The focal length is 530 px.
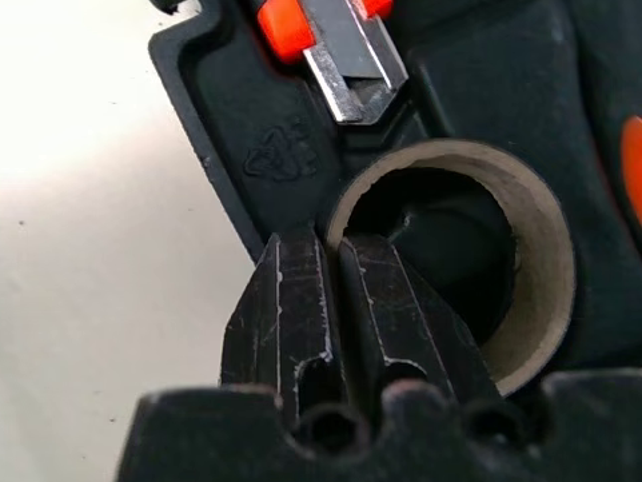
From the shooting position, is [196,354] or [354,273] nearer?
[354,273]

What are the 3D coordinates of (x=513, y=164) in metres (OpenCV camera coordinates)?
(0.039, -0.016, 0.110)

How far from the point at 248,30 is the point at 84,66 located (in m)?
0.05

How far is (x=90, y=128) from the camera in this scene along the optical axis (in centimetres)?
12.7

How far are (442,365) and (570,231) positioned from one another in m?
0.06

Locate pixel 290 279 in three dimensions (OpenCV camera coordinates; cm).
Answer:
(-0.5, 0.7, 9.1)

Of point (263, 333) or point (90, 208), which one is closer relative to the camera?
point (263, 333)

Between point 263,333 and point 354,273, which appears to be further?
point 354,273

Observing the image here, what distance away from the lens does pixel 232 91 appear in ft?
0.35

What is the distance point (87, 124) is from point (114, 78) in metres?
0.01

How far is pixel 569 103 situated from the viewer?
11.1 centimetres

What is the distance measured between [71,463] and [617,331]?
5.06 inches

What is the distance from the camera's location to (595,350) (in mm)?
110

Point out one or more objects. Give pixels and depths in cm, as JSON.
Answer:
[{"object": "tan tape roll", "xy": [454, 261], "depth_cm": 11.2}]

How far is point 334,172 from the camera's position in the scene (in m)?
0.11

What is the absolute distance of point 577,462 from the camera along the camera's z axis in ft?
0.18

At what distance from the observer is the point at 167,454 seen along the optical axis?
0.05m

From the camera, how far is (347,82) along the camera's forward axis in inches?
4.35
